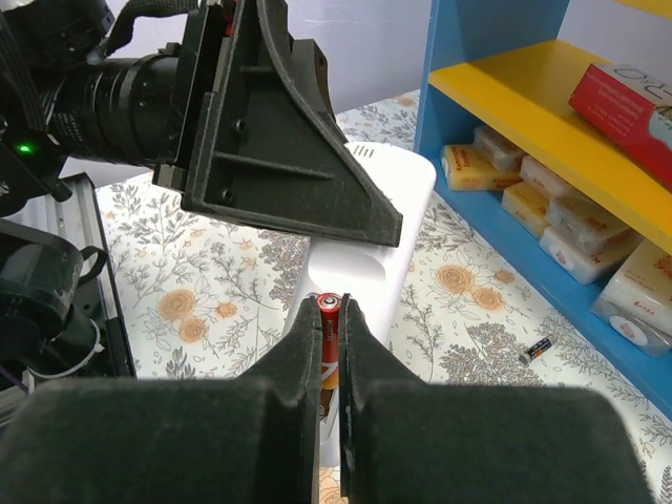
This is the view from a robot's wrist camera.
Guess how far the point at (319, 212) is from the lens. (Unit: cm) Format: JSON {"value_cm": 16.4}
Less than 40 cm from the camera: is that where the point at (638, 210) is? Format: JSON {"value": true}
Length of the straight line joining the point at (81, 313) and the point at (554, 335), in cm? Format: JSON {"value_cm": 45.2}
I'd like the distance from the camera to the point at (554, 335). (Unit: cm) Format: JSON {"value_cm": 40.1}
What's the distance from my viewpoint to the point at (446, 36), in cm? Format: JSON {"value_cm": 45.2}
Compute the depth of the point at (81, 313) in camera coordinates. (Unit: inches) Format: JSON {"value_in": 15.0}
